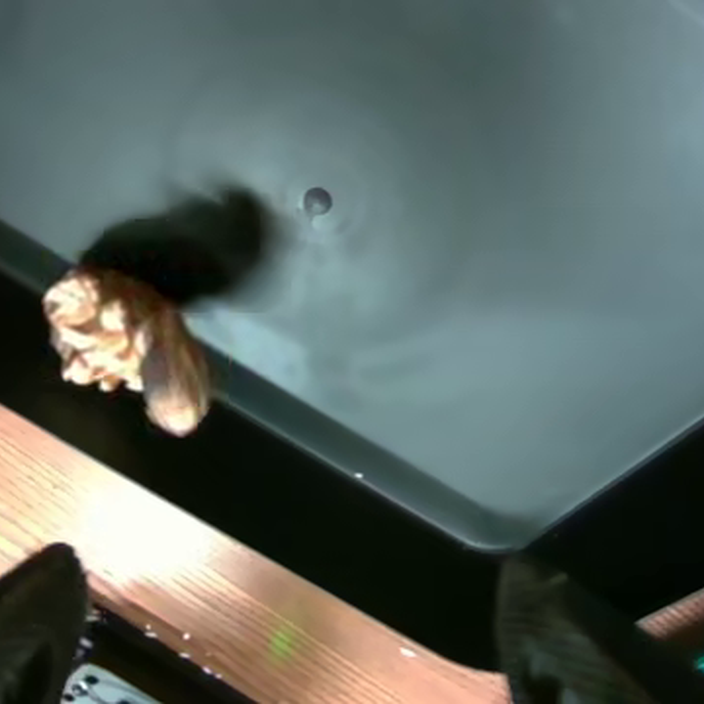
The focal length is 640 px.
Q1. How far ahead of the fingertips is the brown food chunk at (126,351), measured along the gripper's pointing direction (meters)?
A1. 0.09m

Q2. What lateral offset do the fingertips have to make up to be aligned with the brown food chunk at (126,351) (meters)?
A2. 0.05m to the left

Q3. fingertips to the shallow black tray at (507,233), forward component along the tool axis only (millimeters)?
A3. 92mm

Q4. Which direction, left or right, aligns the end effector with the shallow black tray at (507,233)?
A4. Right

